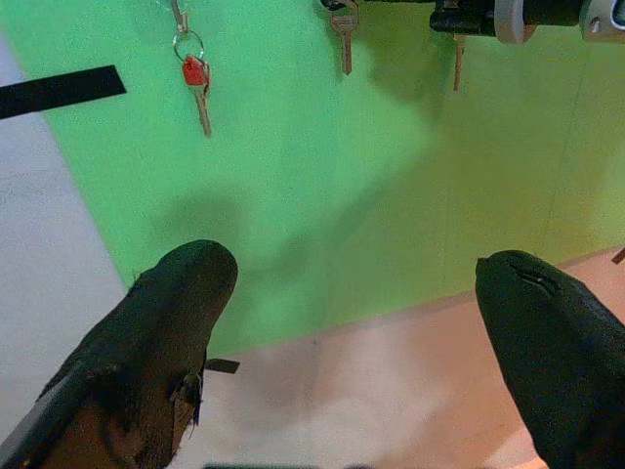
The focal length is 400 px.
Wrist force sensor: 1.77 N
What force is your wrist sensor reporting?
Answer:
My wrist force sensor reads 1.77 N.
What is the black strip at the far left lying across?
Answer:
The edge of the green surface
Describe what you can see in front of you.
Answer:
Several keys hang near the top of the view against a green surface, with a pale surface around its edges. Two dark gripper fingers reach in from the lower corners, and there are strips of black tape on the left and near the bottom.
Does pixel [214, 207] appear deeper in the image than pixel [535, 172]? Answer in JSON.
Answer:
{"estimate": false}
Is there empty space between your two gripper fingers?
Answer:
Yes, they are apart.
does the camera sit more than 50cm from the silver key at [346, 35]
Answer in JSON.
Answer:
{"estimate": false}
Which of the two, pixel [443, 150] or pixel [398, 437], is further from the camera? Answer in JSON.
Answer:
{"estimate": "pixel [398, 437]"}
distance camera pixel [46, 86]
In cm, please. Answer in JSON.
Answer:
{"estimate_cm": 22.7}
